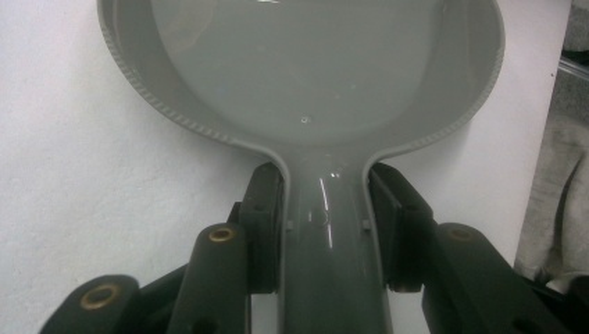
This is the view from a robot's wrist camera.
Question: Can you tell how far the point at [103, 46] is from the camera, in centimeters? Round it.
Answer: Depth: 15 centimeters.

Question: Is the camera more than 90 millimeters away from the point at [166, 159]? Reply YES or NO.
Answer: YES

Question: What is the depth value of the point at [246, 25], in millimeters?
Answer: 166 millimeters from the camera.

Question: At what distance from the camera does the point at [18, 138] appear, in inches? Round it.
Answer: Maybe 5 inches.

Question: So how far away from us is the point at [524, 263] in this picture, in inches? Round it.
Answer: Around 11 inches.

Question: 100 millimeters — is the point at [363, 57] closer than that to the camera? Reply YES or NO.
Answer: NO

